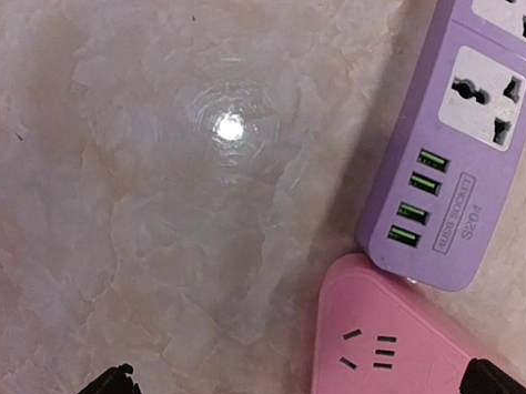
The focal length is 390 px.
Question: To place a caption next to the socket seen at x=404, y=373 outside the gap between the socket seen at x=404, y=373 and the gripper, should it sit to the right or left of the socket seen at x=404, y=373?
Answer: right

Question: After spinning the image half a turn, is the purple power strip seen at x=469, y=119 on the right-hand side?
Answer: no

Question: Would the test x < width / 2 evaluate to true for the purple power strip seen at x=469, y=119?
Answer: no

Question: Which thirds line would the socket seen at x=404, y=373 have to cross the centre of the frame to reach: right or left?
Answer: left

